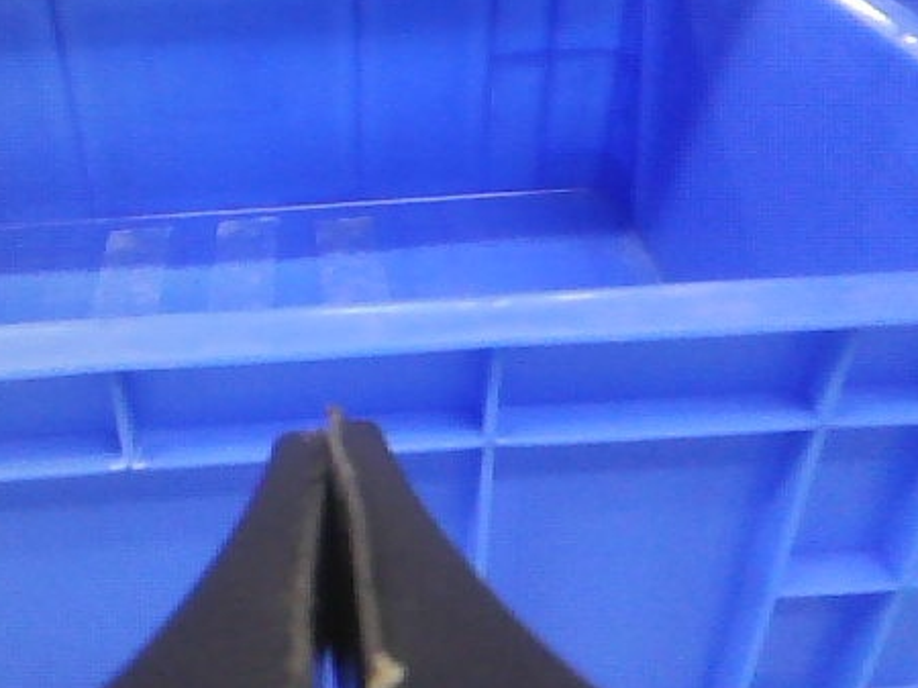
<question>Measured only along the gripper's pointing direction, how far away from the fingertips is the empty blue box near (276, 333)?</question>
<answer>5.2cm</answer>
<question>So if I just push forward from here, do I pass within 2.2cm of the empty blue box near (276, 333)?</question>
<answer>yes</answer>
